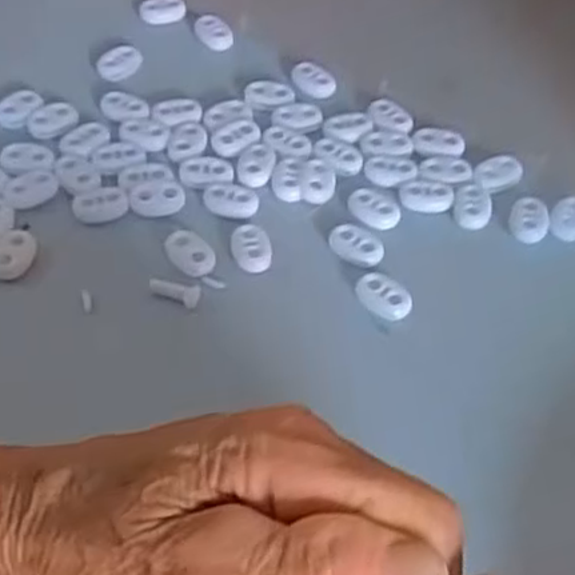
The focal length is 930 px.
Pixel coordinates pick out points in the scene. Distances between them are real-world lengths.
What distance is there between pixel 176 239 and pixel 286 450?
0.16m

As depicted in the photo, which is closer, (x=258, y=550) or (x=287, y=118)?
(x=258, y=550)

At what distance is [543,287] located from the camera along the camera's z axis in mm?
356

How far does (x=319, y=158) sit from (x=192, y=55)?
0.09 meters

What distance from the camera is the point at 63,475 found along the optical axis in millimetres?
226

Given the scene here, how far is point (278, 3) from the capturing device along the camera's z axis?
48.6 centimetres

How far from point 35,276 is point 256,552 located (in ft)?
0.58

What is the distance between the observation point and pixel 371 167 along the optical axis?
0.39 meters

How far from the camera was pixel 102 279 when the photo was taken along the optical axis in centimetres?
34.6

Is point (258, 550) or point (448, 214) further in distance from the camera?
point (448, 214)

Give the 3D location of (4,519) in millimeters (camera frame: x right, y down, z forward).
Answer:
(-71, 58, 227)

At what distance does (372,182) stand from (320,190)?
0.02m

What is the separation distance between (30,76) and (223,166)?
0.10 meters

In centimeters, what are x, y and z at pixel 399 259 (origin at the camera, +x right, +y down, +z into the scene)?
(4.3, -1.1, 36.0)

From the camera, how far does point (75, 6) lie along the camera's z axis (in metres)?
0.46

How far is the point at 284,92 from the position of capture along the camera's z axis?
0.41m

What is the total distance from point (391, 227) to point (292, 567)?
0.636ft

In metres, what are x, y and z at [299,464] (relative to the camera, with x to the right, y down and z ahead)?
(0.003, 0.041, 0.213)

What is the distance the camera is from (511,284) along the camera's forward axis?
1.166 ft

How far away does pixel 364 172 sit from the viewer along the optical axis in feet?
1.27
